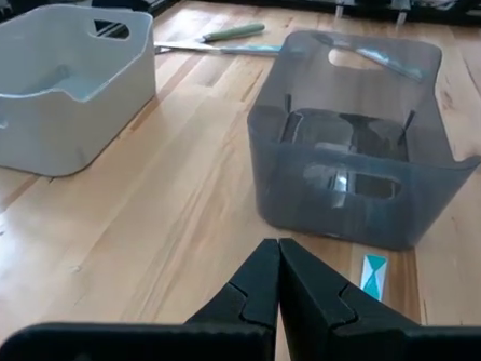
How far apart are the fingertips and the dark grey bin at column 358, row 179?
around 0.119 m

